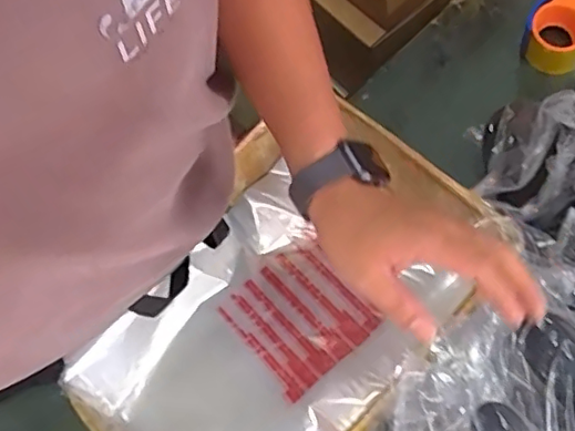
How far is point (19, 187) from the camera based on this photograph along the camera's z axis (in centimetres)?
31.5

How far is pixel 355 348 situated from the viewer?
683 millimetres

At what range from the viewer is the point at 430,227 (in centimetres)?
42.9

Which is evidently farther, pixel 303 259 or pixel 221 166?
pixel 303 259

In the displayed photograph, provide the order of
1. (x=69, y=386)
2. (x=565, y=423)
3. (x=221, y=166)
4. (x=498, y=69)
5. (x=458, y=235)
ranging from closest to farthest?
(x=458, y=235), (x=565, y=423), (x=221, y=166), (x=69, y=386), (x=498, y=69)

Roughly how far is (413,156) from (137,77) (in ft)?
1.153

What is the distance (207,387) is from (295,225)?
207mm

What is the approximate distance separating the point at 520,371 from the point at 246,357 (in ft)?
1.087

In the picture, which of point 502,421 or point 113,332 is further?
point 113,332

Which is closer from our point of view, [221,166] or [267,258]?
[221,166]

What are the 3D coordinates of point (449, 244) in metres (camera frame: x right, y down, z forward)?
(0.111, 0.020, 0.416)

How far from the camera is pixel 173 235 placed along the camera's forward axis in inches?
19.09

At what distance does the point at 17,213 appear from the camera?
1.083ft

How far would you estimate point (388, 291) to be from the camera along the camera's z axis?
0.431 meters

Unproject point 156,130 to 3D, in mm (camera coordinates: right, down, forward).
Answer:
(-70, -46, 366)

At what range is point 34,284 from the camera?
39.4 cm

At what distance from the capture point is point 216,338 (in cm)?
73.4

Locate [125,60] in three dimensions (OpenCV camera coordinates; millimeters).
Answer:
(-71, -70, 306)

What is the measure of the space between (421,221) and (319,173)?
82 mm

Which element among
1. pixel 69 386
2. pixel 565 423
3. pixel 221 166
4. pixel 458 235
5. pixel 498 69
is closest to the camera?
pixel 458 235

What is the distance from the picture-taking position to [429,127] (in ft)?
2.842

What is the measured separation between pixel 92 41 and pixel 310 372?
1.594 feet

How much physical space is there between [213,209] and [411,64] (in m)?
0.507
